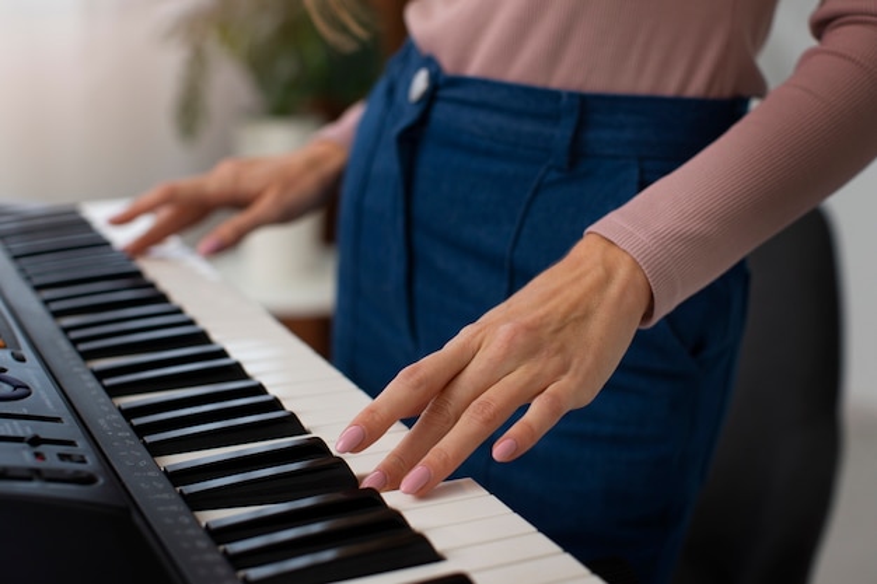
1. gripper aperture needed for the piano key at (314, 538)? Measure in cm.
1.2
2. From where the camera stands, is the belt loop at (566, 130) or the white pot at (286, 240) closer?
belt loop
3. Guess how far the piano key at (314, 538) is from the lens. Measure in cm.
78.4
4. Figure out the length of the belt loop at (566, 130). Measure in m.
0.043
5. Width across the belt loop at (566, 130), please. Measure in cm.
1.3
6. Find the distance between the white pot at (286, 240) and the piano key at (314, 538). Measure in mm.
1209
